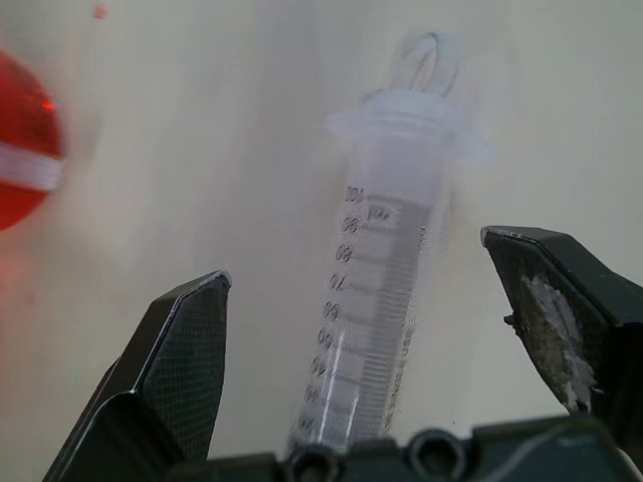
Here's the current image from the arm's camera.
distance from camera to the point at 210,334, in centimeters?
Depth: 8.7 cm.
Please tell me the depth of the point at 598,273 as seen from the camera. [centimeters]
The depth is 6.6 cm.
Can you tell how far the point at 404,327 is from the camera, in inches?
That's 4.4 in.
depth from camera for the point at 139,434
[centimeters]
I'd say 6.1 cm.
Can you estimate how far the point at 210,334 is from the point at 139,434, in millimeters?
Estimated: 28 mm.
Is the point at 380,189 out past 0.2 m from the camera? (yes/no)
no
